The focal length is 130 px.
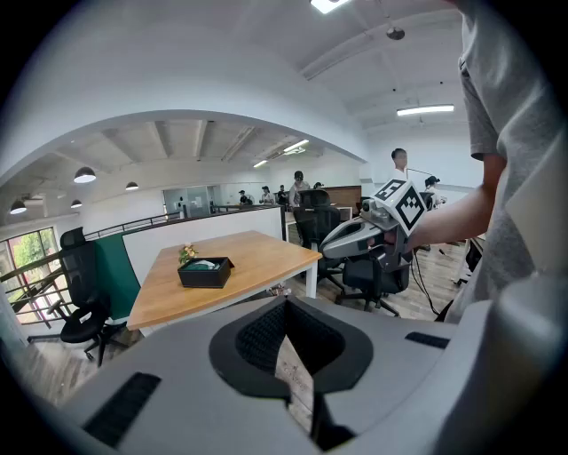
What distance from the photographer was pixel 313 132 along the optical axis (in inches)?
79.98

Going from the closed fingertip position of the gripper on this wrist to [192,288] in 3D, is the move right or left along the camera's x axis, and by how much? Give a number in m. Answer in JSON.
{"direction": "left", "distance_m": 0.420}

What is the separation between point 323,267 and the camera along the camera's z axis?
1368 millimetres

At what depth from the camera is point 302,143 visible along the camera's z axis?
153.69 inches

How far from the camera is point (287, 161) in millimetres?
5871

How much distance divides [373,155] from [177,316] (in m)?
5.024

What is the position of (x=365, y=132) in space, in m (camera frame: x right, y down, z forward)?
(2.541, -2.956, 3.283)

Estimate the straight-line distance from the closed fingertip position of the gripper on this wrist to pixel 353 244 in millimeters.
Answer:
145

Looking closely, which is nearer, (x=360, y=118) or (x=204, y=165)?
(x=360, y=118)

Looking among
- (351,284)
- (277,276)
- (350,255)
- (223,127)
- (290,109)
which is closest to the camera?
(350,255)

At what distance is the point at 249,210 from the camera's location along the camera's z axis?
1557 millimetres

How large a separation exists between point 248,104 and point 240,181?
503.1 centimetres

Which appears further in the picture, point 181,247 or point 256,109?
point 256,109

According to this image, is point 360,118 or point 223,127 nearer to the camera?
point 360,118

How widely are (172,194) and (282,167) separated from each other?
17.845ft

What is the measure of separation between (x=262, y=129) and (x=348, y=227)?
4879mm

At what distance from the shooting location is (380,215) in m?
0.199

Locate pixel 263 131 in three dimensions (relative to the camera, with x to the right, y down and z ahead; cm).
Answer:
(-69.0, -326.9, 393.9)

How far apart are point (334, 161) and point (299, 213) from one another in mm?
4267

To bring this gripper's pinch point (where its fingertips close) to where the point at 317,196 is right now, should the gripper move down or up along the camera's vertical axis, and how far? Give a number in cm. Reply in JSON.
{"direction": "up", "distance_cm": 32.4}

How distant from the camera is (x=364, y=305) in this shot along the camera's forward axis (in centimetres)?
118.3

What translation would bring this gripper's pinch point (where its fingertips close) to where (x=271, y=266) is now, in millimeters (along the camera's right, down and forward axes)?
(-75, 155, 597)

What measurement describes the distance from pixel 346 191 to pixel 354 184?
1.192 feet

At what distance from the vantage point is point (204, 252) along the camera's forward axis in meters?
0.934

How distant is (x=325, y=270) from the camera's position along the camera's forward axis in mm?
1386

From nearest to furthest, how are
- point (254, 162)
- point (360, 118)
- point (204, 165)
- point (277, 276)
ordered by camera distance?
point (277, 276), point (360, 118), point (204, 165), point (254, 162)

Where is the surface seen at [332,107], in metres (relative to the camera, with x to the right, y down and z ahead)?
(1.078, -2.648, 2.283)
